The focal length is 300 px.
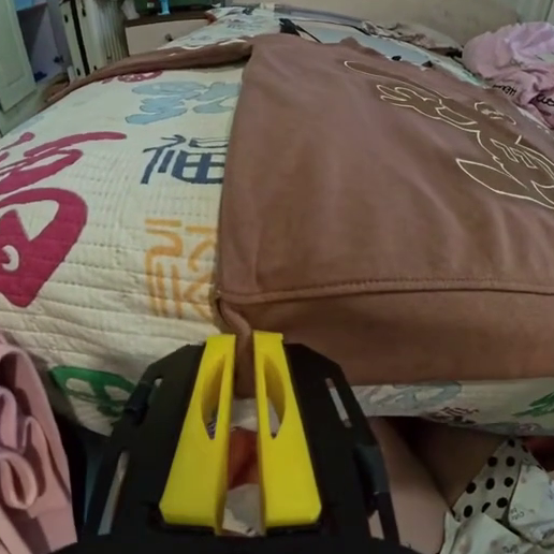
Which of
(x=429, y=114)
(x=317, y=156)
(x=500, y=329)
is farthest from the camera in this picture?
(x=429, y=114)

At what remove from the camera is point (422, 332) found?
0.192 metres

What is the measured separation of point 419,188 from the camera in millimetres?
243

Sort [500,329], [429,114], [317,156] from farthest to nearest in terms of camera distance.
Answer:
1. [429,114]
2. [317,156]
3. [500,329]

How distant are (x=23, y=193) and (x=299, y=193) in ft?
0.785

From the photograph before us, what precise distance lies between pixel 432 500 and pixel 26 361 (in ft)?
1.992

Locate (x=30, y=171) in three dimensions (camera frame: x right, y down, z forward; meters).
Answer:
(-0.232, -0.115, 0.224)

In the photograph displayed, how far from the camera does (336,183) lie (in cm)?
23.2

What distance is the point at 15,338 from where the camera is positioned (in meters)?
0.197

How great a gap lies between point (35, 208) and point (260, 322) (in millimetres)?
211

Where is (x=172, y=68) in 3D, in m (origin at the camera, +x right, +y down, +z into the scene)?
(-0.198, -0.439, 0.524)

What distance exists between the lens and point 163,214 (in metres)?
0.221

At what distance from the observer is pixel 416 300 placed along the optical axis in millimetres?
184

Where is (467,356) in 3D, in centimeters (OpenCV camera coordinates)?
(14.8, 5.5, 20.1)

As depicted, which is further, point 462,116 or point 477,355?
point 462,116

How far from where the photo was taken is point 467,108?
1.610ft

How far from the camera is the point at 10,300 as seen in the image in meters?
0.188

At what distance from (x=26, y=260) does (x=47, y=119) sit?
11.42 inches

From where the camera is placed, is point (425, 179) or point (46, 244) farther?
point (425, 179)

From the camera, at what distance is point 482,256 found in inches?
7.96

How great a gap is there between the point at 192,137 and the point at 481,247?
297 millimetres

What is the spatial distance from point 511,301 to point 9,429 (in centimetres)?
37.6

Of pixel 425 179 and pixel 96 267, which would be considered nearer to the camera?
pixel 96 267
